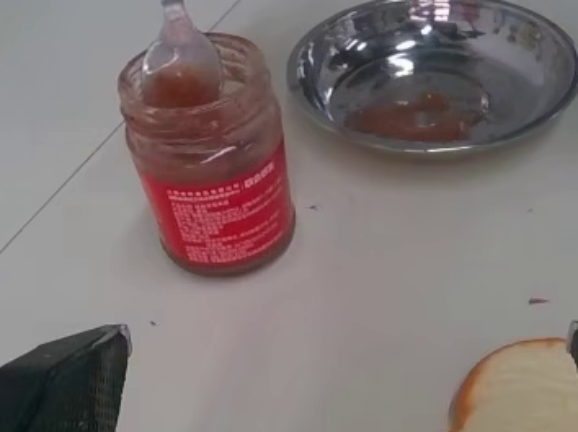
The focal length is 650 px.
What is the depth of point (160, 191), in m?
0.227
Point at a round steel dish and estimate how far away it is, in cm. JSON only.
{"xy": [505, 67], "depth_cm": 33.0}
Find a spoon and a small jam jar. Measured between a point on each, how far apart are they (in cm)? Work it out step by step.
Spoon: at (183, 64), depth ≈ 21.3 cm
Small jam jar: at (208, 160), depth ≈ 21.5 cm
Gap in the image plane ≈ 3.3 cm
Depth gap = 21.5 − 21.3 = 0.2 cm
Straight-line distance = √(gap in the image plane² + depth gap²) = √(3.3² + 0.2²) = 3.3 cm
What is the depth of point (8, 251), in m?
0.284
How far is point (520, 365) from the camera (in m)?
0.204
